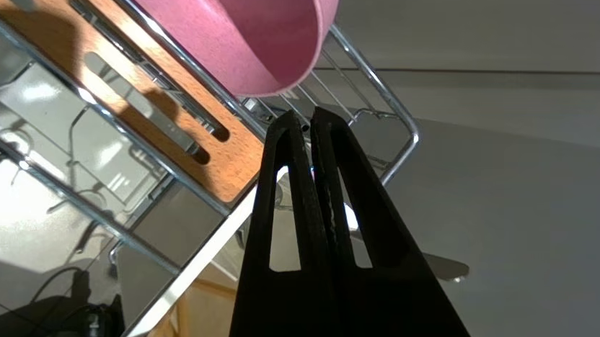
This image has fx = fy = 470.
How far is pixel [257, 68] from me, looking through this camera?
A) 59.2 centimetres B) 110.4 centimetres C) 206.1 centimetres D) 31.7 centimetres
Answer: D
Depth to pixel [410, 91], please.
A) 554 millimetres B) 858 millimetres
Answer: A
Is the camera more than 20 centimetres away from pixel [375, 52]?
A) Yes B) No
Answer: A
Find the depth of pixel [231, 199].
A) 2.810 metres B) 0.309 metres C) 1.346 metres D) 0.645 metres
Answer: B
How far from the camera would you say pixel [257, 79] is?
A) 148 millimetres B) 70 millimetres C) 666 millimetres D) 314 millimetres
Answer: D
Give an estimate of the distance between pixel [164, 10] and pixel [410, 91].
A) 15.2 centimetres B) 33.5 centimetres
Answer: B
